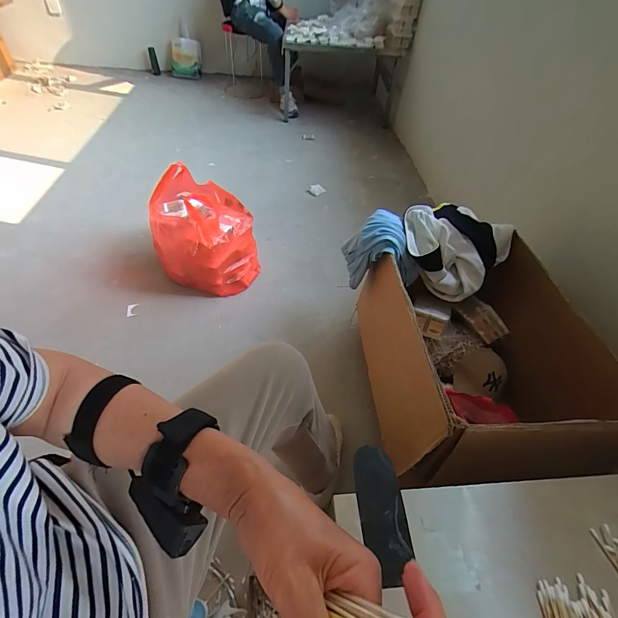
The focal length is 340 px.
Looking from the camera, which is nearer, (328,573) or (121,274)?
(328,573)

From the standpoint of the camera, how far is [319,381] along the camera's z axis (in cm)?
115.1

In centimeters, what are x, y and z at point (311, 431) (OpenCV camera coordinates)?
(0.4, 22.9, 63.4)

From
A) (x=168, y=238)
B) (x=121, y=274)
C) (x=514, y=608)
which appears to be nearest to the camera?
(x=514, y=608)

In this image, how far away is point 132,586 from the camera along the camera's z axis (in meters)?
0.297

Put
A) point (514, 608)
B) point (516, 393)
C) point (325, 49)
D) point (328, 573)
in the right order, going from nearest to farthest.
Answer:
point (328, 573), point (514, 608), point (516, 393), point (325, 49)

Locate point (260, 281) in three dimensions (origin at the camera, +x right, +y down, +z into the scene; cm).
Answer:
(-19.7, -11.3, 138.2)

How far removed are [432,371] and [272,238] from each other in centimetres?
110.6

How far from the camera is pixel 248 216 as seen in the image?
1.341 metres

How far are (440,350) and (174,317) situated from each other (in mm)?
906

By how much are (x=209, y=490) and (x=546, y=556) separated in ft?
1.472

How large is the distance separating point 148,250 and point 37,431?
1.359 metres

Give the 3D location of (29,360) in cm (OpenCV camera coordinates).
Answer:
(-21.5, 4.0, 26.1)

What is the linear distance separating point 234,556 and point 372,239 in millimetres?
850

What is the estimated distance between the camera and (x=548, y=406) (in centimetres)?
86.6

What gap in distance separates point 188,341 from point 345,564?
109.8 centimetres

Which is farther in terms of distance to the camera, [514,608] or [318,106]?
[318,106]

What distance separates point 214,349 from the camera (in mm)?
1208

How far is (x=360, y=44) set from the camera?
2041mm

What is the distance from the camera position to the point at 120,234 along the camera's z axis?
1.541m

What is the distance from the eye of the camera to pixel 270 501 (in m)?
0.213

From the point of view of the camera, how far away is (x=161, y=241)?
123.9 cm

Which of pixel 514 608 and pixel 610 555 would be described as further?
pixel 610 555
